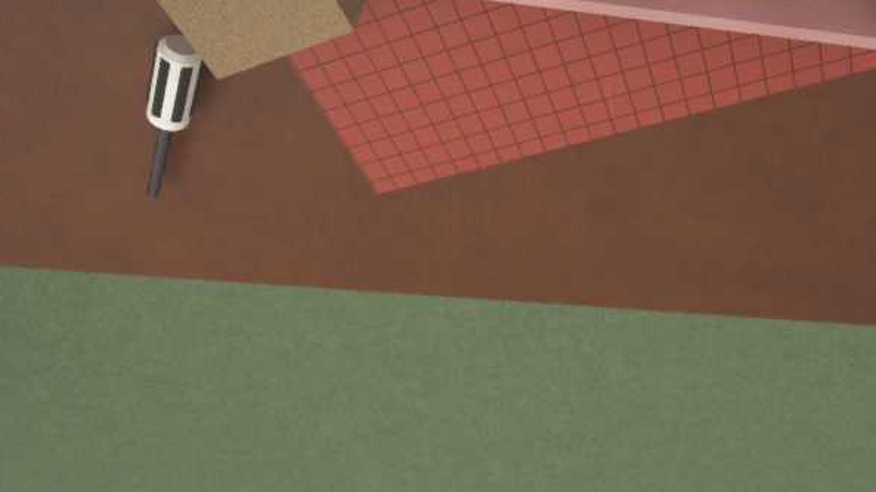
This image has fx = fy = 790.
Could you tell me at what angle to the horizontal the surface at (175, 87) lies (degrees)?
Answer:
7°
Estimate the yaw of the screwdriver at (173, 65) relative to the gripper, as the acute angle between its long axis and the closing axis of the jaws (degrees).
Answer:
65°
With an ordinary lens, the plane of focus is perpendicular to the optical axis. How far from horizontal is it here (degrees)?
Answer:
46°
